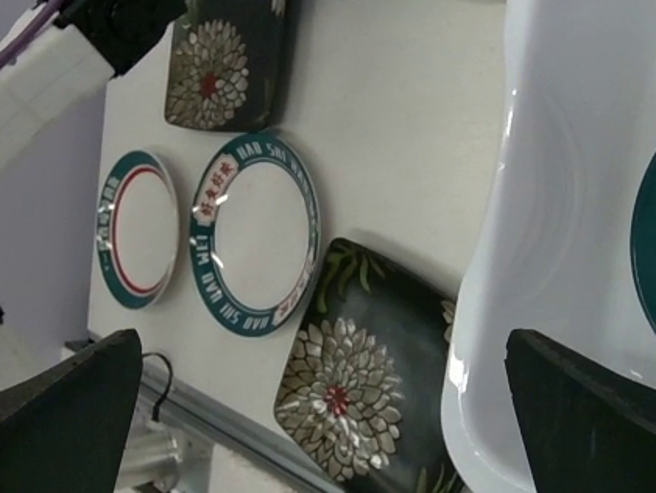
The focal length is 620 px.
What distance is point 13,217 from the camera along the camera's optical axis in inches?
33.20

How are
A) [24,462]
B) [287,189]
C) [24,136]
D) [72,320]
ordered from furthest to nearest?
[72,320] > [287,189] > [24,136] > [24,462]

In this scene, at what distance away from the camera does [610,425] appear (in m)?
0.095

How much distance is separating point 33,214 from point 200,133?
1.070ft

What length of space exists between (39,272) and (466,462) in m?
0.766

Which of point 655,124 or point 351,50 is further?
point 351,50

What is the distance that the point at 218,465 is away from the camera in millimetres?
657

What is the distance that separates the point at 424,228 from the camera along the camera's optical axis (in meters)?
0.482

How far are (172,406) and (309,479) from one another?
229mm

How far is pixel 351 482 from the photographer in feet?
1.660

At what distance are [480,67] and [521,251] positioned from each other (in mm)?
200

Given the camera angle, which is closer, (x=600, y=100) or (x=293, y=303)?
(x=600, y=100)

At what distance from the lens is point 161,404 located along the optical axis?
73.0 centimetres

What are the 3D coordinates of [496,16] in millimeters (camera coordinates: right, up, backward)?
(121, 166, -440)

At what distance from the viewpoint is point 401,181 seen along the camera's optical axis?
49.9cm

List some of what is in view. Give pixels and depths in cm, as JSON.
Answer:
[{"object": "black flowered square plate", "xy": [360, 393], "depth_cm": 51.6}, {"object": "plastic bin", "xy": [524, 258], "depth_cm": 30.5}]

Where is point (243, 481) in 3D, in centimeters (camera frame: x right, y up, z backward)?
(-8.6, -24.1, -62.8)

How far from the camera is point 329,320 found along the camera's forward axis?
0.534 m
